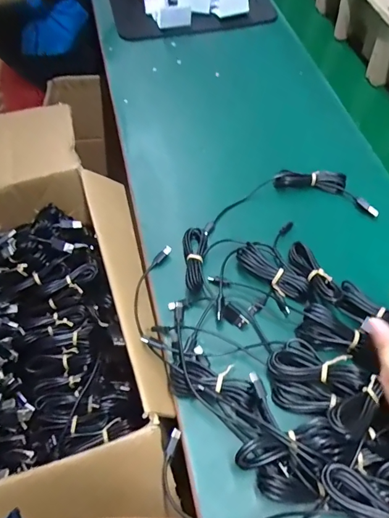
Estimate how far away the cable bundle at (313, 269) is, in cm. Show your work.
Edges: (291, 247), (336, 302)
Physical size ≈ 7.8 cm
Apparent size = sqrt((336 - 291)^2 + (302 - 247)^2) = 71 px
Focal length ≈ 400 px
Depth = focal length * physical size / apparent size = 400 * 7.8 / 71 = 43.9 cm
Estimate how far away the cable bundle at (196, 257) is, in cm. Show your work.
Edges: (195, 227), (195, 294)
Physical size ≈ 7.7 cm
Apparent size = 294 - 227 = 67 px
Depth = focal length * physical size / apparent size = 400 * 7.7 / 67 = 46.0 cm
